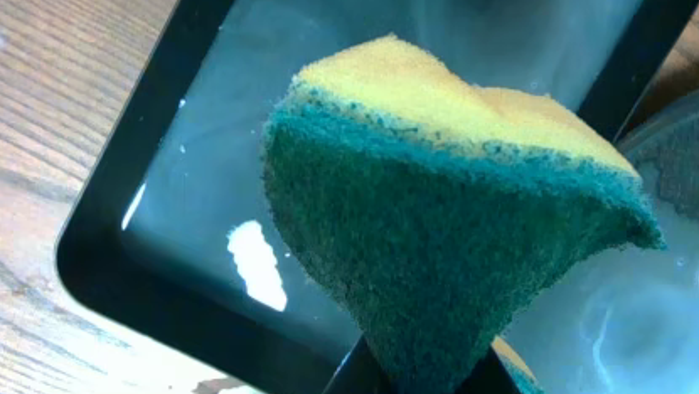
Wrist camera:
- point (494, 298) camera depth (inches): 3
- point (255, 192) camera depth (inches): 11
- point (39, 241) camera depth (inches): 12
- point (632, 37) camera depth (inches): 10
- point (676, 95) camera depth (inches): 10
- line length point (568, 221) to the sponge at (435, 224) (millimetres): 16
